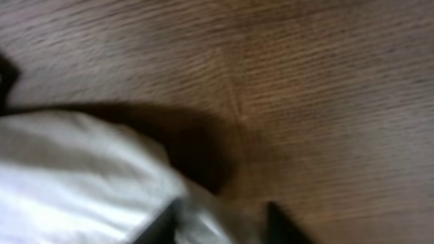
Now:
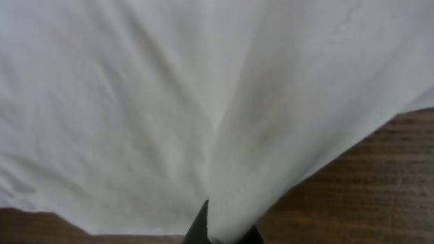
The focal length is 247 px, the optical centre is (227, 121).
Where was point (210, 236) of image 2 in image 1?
on the gripper
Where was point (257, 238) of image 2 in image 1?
on the gripper
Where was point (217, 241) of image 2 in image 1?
on the gripper
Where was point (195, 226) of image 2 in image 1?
on the gripper
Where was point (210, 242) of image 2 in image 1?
on the gripper
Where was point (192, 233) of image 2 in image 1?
on the gripper
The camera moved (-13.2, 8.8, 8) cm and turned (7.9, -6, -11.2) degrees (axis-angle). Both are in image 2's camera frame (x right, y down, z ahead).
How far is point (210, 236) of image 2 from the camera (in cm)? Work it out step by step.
Match in image 1: it moves with the camera, so can't triangulate
Depth by eye ~ 6.5 cm
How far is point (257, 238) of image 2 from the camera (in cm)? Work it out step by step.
Match in image 1: it moves with the camera, so can't triangulate
Depth by eye ~ 6.3 cm
